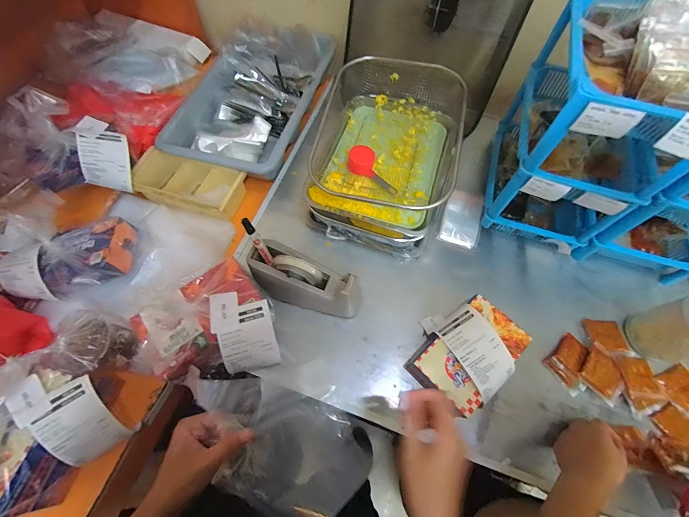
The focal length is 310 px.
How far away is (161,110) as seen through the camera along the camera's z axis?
75.0cm

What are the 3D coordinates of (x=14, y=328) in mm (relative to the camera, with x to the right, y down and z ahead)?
(-569, 120, 535)

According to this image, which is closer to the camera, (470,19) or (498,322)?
(498,322)

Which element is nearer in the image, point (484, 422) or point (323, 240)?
point (484, 422)

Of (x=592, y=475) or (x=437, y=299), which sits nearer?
(x=592, y=475)

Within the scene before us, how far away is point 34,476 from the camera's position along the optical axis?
0.408 metres

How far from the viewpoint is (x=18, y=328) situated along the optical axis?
0.538 metres

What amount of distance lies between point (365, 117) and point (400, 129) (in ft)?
0.276

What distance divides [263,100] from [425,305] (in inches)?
24.85

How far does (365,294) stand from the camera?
635 mm

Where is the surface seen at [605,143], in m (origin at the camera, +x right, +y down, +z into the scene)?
(0.471, -0.207, 0.559)

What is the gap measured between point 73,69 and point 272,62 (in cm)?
55.3

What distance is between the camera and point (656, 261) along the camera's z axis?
1.974 ft

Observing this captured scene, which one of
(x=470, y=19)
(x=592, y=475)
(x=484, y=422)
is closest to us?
(x=592, y=475)

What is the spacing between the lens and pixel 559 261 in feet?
2.086

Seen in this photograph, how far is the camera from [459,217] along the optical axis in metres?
0.667

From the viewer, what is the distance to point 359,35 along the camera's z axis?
2.628 feet

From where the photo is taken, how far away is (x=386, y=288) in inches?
24.87

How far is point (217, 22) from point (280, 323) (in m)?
0.970

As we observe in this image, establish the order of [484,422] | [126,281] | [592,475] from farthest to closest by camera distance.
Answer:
1. [126,281]
2. [484,422]
3. [592,475]

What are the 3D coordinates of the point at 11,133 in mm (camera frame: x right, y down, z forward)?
(-532, -199, 496)

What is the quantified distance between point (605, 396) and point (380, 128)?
65.0cm

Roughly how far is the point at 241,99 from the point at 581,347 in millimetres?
890
